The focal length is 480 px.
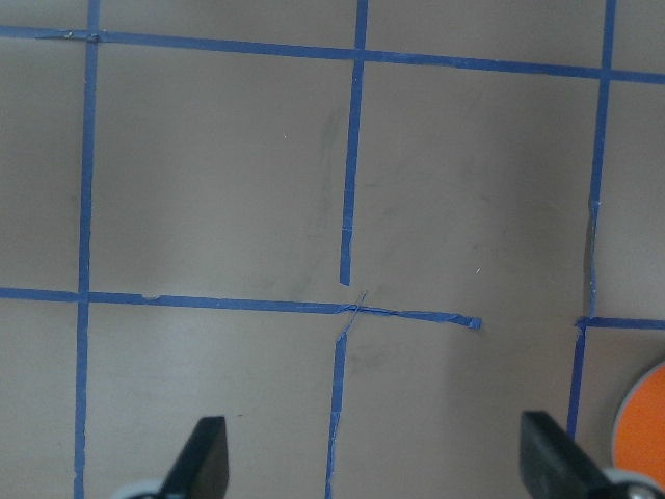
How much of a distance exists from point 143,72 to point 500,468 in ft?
1.682

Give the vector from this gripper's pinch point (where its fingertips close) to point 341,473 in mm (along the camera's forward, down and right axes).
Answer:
(314, 161, -5)

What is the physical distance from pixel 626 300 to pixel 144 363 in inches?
18.61

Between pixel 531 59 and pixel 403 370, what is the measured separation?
321 mm

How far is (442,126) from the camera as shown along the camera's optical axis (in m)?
0.456

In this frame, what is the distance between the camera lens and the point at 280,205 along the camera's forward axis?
45.5cm

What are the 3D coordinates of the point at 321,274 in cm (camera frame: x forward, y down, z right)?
(46.1, 2.3, -1.2)

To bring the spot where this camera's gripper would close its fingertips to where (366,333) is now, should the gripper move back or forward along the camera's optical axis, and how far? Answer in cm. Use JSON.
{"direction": "forward", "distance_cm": 30.6}

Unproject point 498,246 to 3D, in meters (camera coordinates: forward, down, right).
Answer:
(0.467, -0.004, 0.159)

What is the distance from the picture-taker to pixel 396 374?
47.1cm

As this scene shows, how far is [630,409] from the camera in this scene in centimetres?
46.7

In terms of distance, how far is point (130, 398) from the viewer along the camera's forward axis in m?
0.460

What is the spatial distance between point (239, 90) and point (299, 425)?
323 millimetres

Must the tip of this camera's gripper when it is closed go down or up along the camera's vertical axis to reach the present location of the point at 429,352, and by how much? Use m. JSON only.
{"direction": "down", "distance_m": 0.041}

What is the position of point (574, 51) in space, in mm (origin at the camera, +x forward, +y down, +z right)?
(457, -190, 228)

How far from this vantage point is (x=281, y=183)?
1.488 ft

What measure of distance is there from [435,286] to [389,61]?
21.7cm

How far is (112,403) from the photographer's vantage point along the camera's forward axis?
460 millimetres

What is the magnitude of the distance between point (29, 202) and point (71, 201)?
0.038 meters

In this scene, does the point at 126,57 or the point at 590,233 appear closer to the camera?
the point at 126,57

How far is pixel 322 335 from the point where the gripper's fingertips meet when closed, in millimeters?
306

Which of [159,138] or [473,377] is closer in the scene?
[159,138]

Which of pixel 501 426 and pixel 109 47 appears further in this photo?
pixel 501 426

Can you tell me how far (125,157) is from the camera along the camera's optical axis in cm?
44.5

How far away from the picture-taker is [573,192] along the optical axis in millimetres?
467
